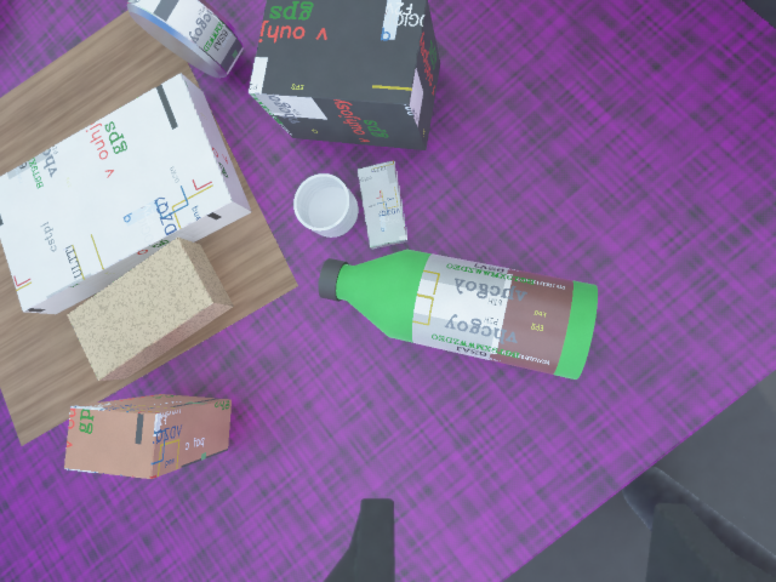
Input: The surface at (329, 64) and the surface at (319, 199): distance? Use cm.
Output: 11 cm
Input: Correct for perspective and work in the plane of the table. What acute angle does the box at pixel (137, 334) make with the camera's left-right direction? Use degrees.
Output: 32 deg
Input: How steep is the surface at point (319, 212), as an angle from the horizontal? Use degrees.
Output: 0 deg
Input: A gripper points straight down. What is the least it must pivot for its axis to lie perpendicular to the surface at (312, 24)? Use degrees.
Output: 0 deg
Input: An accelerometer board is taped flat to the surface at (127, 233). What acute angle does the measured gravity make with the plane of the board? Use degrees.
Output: 90 deg
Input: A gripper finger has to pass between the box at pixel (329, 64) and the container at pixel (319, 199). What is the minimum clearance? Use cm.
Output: 4 cm
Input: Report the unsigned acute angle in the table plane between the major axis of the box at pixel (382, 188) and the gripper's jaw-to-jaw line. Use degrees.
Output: 80 deg
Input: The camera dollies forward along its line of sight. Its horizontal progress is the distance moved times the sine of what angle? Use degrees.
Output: 13 deg
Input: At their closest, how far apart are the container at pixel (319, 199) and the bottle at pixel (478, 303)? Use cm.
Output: 2 cm
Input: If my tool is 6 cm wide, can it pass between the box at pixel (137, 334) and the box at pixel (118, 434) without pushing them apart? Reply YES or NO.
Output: NO
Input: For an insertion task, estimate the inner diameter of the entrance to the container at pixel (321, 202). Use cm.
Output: 4 cm
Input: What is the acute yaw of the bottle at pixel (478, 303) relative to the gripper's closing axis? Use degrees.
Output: 12 deg
